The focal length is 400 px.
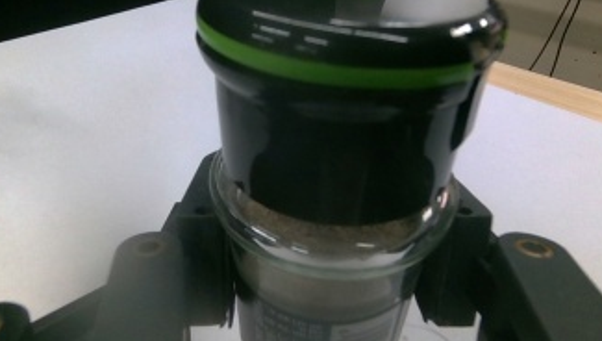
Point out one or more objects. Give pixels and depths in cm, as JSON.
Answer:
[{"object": "spice grinder", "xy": [341, 175], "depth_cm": 5.7}]

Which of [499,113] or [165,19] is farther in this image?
[165,19]

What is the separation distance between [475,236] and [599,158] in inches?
8.84

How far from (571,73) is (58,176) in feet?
4.654

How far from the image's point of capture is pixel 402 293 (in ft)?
0.250

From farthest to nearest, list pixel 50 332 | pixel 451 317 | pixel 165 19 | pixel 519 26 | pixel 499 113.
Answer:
pixel 519 26 → pixel 165 19 → pixel 499 113 → pixel 451 317 → pixel 50 332

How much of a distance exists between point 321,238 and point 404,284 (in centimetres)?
2.1

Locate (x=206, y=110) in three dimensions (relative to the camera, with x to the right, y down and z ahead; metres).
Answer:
(-0.067, -0.043, 0.281)

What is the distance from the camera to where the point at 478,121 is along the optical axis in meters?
0.277

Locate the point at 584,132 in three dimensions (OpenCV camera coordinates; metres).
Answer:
(0.183, -0.025, 0.269)

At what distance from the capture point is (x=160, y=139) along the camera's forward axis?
0.251 m

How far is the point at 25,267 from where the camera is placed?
172mm

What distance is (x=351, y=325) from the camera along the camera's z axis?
7.4 centimetres

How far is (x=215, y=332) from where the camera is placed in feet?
0.507

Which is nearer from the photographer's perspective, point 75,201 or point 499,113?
point 75,201

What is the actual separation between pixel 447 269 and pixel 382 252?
2.0 cm

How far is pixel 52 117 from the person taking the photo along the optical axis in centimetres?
26.8

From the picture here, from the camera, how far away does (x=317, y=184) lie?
0.058 meters
